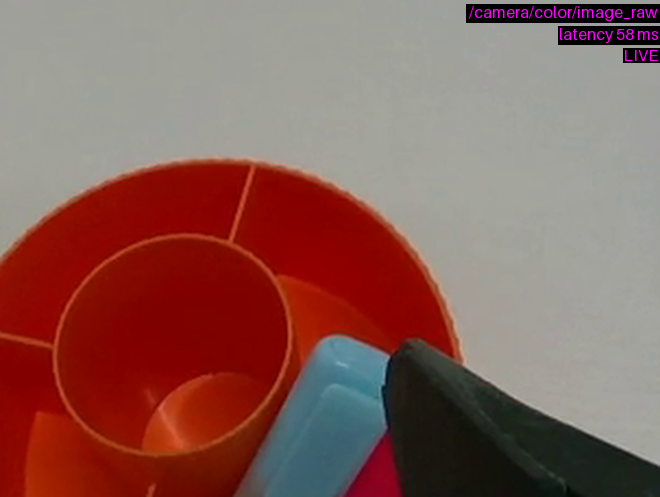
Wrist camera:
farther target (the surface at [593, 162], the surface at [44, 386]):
the surface at [593, 162]
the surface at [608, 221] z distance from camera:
36.4 centimeters
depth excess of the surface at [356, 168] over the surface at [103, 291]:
15.6 centimeters
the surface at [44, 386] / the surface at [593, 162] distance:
24.3 centimeters
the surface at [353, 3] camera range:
43.7 centimeters
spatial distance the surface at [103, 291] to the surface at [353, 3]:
25.9 centimeters
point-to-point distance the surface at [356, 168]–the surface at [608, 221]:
10.4 centimeters
